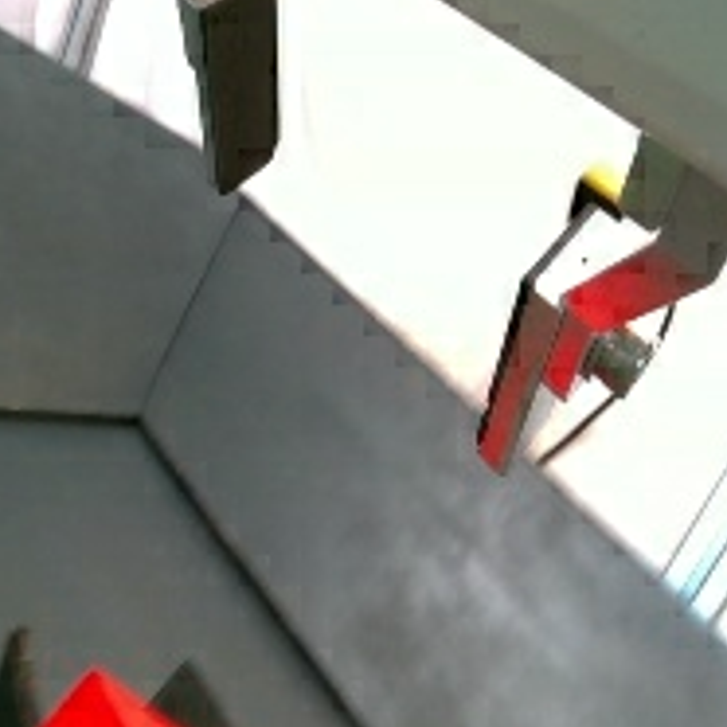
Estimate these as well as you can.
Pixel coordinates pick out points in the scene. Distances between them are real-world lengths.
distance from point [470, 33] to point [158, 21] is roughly 18.1 inches
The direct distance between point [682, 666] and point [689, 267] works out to 14.9 inches.
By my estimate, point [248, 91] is 5.9 inches from the camera.
